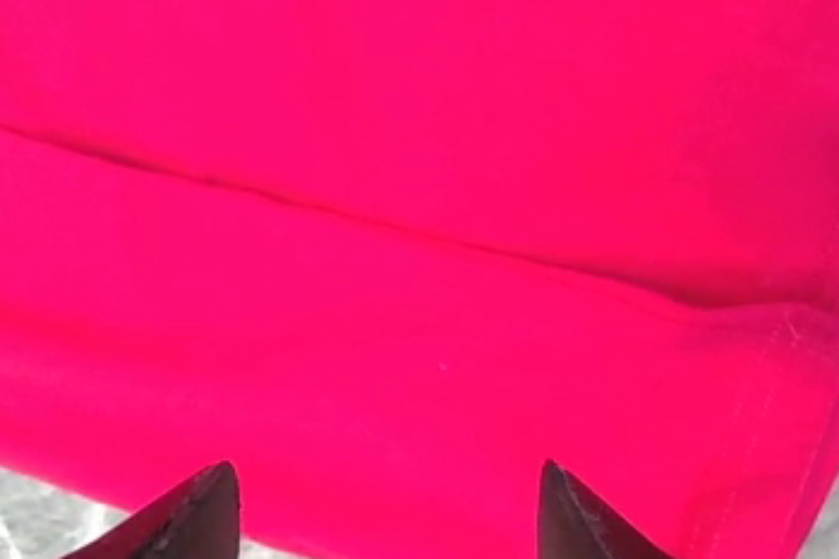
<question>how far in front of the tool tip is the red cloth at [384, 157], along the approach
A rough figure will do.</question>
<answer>About 0.12 m.</answer>
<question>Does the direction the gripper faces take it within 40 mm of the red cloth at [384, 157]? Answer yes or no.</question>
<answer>Yes.</answer>
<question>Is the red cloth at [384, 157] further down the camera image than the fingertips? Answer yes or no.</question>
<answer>No.</answer>
